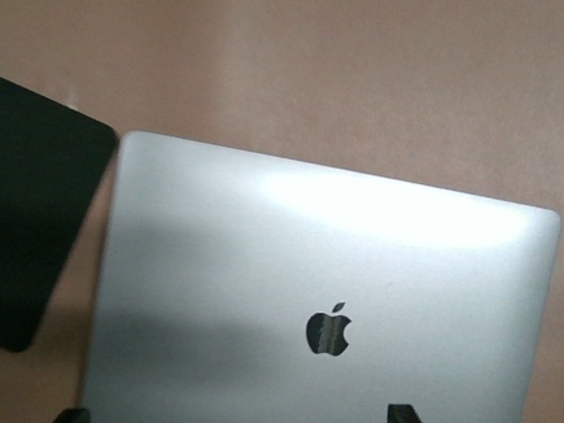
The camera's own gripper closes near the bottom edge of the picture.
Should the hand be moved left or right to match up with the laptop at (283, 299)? Right
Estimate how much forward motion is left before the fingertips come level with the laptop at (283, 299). 0.174 m
